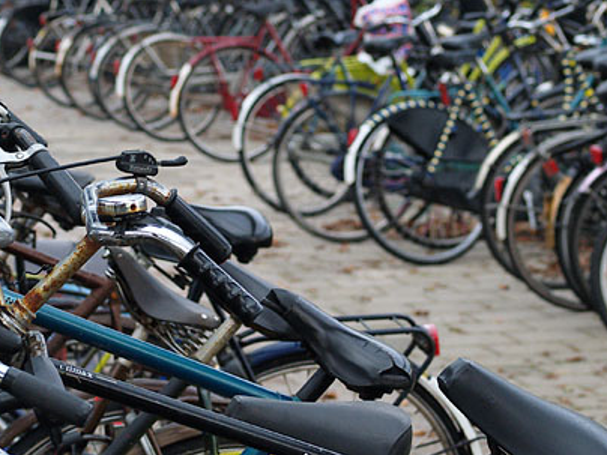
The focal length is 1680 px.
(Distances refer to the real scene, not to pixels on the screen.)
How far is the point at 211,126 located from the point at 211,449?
9361mm

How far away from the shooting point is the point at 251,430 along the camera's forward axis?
8.34 feet

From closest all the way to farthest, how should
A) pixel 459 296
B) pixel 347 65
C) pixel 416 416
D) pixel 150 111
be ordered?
pixel 416 416 < pixel 459 296 < pixel 347 65 < pixel 150 111

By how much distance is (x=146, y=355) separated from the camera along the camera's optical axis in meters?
2.88

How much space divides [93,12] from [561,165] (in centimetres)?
871

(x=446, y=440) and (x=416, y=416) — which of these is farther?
(x=416, y=416)

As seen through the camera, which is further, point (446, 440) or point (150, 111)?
point (150, 111)

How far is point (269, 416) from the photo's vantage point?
8.47ft

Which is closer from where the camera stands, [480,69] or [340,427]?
[340,427]

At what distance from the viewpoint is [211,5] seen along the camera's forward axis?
1419 cm

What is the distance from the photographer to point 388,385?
2785 millimetres

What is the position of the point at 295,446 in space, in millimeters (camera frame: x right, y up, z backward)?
(-13, -330, -2526)

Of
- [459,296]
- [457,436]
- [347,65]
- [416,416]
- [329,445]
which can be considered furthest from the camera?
[347,65]

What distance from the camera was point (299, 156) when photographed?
9313 millimetres

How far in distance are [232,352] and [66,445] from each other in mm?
442

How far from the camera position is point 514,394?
271 centimetres

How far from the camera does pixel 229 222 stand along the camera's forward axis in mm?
3583

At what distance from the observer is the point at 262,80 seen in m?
11.8

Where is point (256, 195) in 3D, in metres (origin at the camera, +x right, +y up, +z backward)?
(-0.29, 0.19, -10.19)

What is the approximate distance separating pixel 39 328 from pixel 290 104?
6251 millimetres

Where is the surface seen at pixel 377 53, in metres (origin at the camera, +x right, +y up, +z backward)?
(0.39, 0.91, -8.84)

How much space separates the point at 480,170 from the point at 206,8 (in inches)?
258

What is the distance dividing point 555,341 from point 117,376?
339 centimetres
